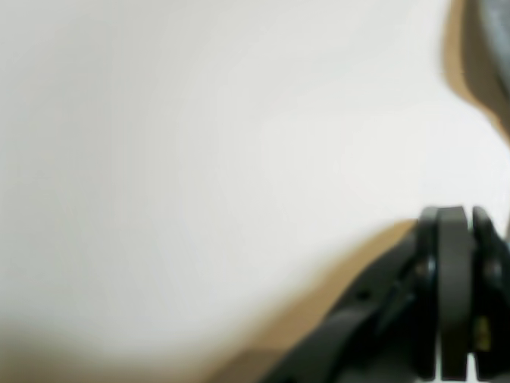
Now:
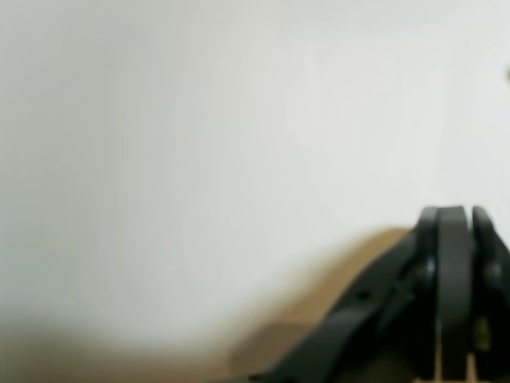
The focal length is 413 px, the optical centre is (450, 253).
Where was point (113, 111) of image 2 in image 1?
[66, 345]
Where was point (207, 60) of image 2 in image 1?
[166, 296]
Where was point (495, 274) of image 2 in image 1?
on the gripper
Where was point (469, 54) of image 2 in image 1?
hidden
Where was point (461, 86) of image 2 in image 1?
hidden
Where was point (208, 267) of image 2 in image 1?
out of view
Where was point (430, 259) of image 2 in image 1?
on the gripper
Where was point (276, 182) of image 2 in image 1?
out of view
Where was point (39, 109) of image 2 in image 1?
out of view
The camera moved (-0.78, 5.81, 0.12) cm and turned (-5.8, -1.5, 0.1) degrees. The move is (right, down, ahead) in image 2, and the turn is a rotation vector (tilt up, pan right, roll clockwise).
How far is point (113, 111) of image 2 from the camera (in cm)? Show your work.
In image 1: (66, 345)
Lens distortion: too large to triangulate
Depth by eye: about 12.4 cm
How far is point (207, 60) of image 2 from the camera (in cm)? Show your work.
In image 1: (166, 296)
Lens distortion: small
Corrected for the turn = (166, 296) rotated by (5.8, 1.5, -0.1) degrees = (183, 254)
Disparity in y = 254 - 60 = 194 px
Pixels from centre = 254 - 253 = 1 px
Depth = (focal length * move down - pixels from centre * move ahead) / disparity = (413 * 5.81 - 1 * 0.12) / 194 = (2399.53 - 0.12) / 194 = 2399.41 / 194 = 12.4 cm
